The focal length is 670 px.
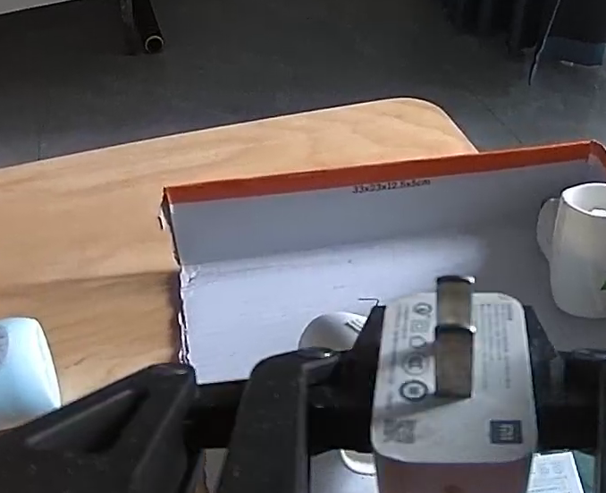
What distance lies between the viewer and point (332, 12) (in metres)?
1.380

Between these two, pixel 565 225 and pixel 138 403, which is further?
pixel 565 225

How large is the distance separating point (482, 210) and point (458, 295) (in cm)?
23.8

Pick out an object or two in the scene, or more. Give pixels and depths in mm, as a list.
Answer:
- orange-rimmed cardboard box [366,187]: 315 mm
- wooden table [9,223]: 356 mm
- white plug adapter [451,397]: 97 mm
- white mug [594,254]: 268 mm

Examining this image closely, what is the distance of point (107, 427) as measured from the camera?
0.091 m

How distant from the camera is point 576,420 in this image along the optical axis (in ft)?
0.312

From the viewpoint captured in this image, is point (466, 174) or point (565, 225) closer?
point (565, 225)

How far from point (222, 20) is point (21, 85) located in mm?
449

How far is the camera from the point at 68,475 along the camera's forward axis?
2.84 inches

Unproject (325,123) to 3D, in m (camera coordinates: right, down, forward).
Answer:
(0.014, -0.078, 0.422)

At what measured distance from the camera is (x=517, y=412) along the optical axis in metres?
0.092

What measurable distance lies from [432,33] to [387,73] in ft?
0.654

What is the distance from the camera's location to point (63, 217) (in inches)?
14.11

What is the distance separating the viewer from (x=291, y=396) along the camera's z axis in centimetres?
9.2

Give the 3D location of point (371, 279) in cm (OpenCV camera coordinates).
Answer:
(3.3, 1.6, 31.9)

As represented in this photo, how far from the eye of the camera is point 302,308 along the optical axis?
30.8cm

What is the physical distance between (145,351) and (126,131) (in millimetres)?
834

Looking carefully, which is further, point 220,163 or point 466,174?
point 220,163
